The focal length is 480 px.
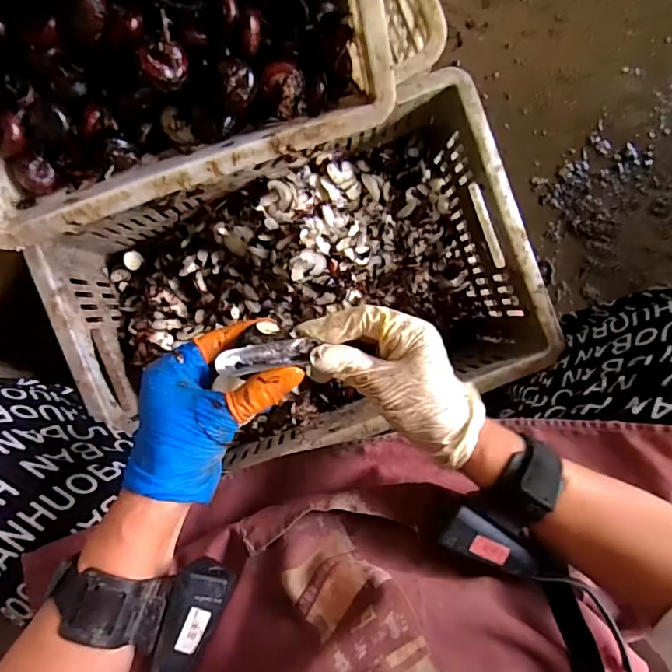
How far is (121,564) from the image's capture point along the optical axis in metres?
0.268

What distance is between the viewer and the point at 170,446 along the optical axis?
279 mm

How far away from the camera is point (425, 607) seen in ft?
0.971

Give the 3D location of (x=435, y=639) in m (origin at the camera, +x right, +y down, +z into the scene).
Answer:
(0.061, 0.186, 0.291)

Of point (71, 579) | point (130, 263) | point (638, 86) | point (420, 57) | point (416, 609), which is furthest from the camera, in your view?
point (638, 86)

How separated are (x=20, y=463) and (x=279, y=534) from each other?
0.669ft

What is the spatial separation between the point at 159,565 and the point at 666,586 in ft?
0.971

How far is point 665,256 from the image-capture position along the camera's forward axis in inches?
29.78

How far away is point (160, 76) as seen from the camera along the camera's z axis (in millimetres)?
349

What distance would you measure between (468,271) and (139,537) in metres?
0.502

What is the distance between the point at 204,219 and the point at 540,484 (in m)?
0.436

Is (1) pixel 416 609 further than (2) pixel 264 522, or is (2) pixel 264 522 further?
(2) pixel 264 522

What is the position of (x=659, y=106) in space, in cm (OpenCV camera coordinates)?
(51.4, -36.4, 75.5)

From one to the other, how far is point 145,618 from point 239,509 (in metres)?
0.122

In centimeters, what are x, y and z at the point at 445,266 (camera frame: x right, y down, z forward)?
(15.0, -9.6, 65.3)

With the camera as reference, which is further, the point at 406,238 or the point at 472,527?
the point at 406,238

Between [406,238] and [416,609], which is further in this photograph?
[406,238]

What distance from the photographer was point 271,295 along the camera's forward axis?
54.0 centimetres

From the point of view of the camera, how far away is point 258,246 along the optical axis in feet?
1.703

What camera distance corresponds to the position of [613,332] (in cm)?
43.6

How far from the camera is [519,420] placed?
413 mm

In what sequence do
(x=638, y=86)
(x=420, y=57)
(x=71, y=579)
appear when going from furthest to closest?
1. (x=638, y=86)
2. (x=420, y=57)
3. (x=71, y=579)

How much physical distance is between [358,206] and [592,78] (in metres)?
0.494
